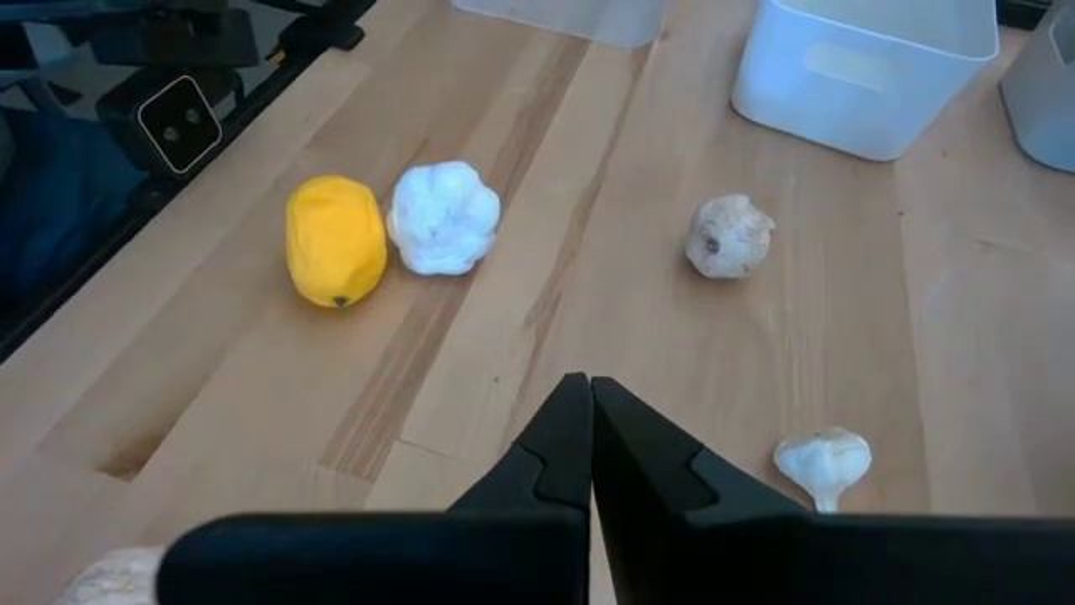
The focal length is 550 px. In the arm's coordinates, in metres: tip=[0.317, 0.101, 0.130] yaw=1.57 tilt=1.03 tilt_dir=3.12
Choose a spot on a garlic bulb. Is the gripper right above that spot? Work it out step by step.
Garlic bulb: at (733, 226)
Where the gripper would land: (556, 562)
Error right in the image ≈ 0.091 m
Error up in the image ≈ 0.150 m
Image right, in the arm's axes = (cos(yaw), sin(yaw)) = (cos(1.57), sin(1.57)) = (0.001, 1.000)
Image up, in the arm's axes = (-sin(yaw), cos(yaw)) = (-1.000, 0.001)
Move = error right · image right + error up · image up = 0.091 · (0.001, 1.000) + 0.150 · (-1.000, 0.001) = (-0.150, 0.091) m
New position = tip + move = (0.317, 0.101) + (-0.150, 0.091) = (0.167, 0.192) m
Length of the move = √((-0.150)² + 0.091²) = 0.175 m
Lined up (within 0.02 m)? 0.175 ≥ 0.02, so no
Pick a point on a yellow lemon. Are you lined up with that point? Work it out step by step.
Yellow lemon: at (338, 249)
Where the gripper would land: (556, 562)
Error right in the image ≈ -0.101 m
Error up in the image ≈ 0.122 m
Image right, in the arm's axes = (cos(yaw), sin(yaw)) = (cos(1.57), sin(1.57)) = (0.001, 1.000)
Image up, in the arm's axes = (-sin(yaw), cos(yaw)) = (-1.000, 0.001)
Move = error right · image right + error up · image up = -0.101 · (0.001, 1.000) + 0.122 · (-1.000, 0.001) = (-0.122, -0.101) m
New position = tip + move = (0.317, 0.101) + (-0.122, -0.101) = (0.195, 0.000) m
Length of the move = √((-0.122)² + (-0.101)²) = 0.158 m
Lined up (within 0.02 m)? 0.158 ≥ 0.02, so no
